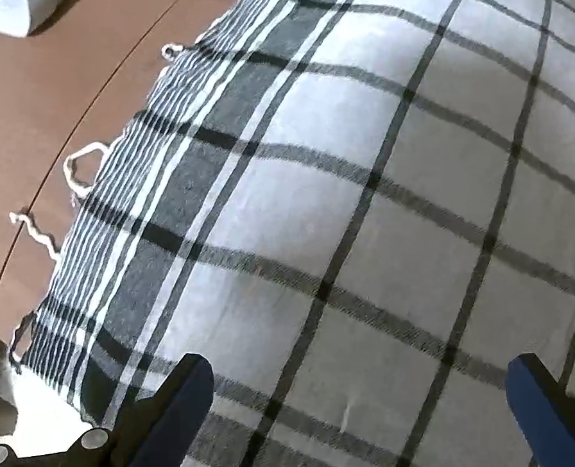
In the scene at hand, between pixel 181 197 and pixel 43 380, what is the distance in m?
0.123

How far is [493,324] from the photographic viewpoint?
0.492 ft

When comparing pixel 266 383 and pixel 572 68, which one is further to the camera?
pixel 572 68

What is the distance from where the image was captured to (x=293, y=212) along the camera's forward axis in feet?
0.570

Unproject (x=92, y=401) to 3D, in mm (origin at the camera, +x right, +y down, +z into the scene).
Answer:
(-96, 76, 159)

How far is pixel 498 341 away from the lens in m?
0.148

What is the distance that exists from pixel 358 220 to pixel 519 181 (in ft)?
0.272

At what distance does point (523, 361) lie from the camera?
89mm

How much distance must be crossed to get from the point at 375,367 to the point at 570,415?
0.093 meters

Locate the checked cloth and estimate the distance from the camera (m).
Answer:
(365,174), 0.175 m

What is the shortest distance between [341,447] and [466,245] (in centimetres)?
10.3

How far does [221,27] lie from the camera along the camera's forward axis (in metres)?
0.213

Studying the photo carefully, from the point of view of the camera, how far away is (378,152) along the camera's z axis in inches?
6.98

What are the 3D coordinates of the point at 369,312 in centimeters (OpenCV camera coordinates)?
(3.4, 3.3, 15.8)

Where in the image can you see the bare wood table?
(11, 122)

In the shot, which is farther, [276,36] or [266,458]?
[276,36]

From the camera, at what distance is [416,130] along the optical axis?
179 mm

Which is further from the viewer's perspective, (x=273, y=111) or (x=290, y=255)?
(x=273, y=111)

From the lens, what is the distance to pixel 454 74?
0.186m
